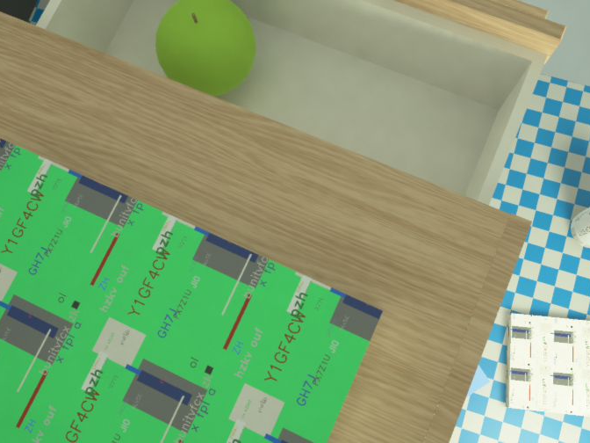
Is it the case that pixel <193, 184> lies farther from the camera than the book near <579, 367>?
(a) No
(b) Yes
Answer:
(a)
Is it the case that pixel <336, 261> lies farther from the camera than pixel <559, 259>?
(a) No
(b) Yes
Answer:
(a)
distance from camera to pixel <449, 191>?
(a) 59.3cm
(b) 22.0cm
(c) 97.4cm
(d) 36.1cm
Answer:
(d)
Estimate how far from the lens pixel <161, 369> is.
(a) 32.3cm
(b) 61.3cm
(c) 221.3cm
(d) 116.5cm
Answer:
(a)
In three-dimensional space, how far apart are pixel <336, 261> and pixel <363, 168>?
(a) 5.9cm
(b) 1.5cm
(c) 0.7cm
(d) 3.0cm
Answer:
(a)
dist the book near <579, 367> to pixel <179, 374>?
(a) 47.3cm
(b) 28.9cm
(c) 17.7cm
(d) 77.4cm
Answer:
(d)
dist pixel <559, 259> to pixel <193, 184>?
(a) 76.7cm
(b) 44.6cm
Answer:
(a)
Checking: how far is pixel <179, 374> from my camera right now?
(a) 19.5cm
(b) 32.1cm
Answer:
(b)
